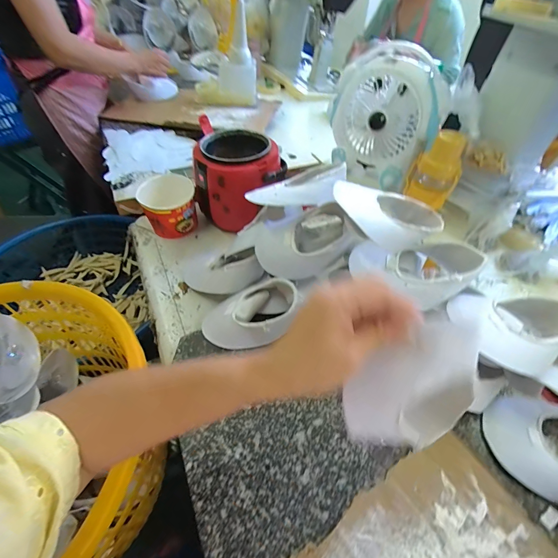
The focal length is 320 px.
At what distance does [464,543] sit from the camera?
0.329 metres

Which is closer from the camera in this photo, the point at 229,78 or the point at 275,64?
the point at 229,78

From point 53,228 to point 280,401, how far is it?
1.049 m

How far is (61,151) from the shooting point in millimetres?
1049

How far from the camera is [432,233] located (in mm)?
447

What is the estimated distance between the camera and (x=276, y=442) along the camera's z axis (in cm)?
40.2

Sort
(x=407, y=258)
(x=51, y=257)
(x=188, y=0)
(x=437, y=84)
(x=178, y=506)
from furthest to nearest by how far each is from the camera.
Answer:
(x=188, y=0) → (x=51, y=257) → (x=437, y=84) → (x=178, y=506) → (x=407, y=258)

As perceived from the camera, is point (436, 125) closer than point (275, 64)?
Yes

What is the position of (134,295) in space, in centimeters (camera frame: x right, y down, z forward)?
(-44.2, 5.1, 97.2)

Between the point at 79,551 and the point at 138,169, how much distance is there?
0.789 metres

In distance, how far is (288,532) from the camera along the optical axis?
0.342 m

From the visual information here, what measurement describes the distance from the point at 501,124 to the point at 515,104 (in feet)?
0.140

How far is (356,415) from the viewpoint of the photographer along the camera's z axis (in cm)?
24.5

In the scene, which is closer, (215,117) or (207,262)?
(207,262)

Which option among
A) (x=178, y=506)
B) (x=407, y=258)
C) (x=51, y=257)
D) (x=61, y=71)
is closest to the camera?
(x=407, y=258)

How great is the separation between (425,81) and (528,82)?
0.215 meters

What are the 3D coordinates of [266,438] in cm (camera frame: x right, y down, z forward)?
(-1.6, 20.3, 40.5)

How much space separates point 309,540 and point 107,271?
981 millimetres

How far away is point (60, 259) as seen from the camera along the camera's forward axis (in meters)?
1.096

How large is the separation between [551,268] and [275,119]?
35.17 inches

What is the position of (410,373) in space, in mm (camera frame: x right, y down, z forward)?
(93, 67, 224)

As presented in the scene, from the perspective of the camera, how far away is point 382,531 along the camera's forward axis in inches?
13.29

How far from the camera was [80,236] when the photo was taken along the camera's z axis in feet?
3.725
